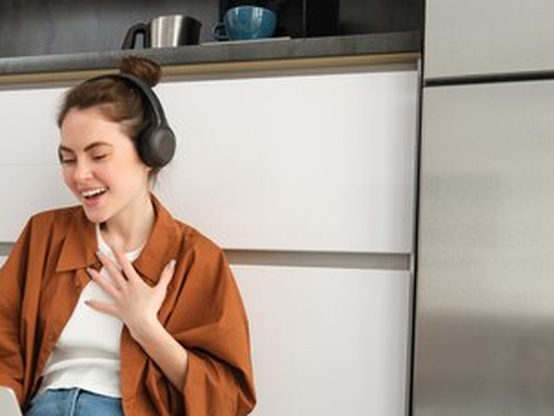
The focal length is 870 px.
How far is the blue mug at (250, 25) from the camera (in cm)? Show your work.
Opposite edges: (216, 26), (276, 26)
True span ≈ 11.6 cm
Span in the image = 276 - 216 = 60 px
Depth = focal length · true span / span in the image = 870 · 11.6 / 60 = 168.2 cm
